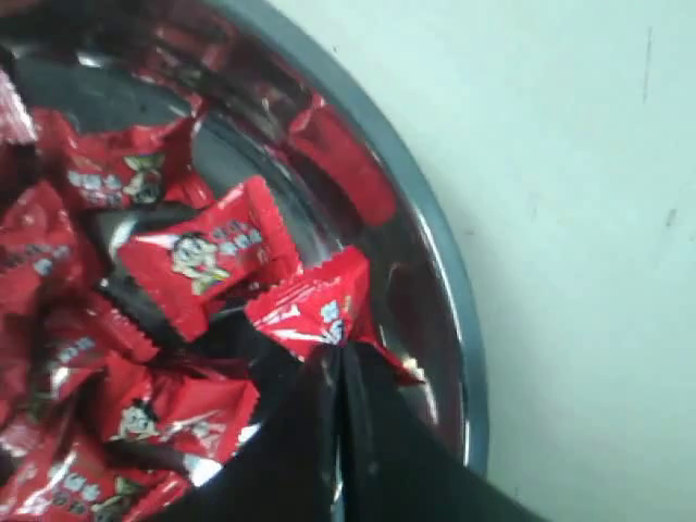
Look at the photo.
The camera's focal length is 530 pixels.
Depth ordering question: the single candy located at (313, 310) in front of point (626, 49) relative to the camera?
Yes.
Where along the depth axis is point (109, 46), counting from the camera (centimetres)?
14.5
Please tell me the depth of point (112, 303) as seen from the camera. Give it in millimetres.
147
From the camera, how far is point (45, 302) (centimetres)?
13.3
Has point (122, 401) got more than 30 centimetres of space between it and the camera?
No.
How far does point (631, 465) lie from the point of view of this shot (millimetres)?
194
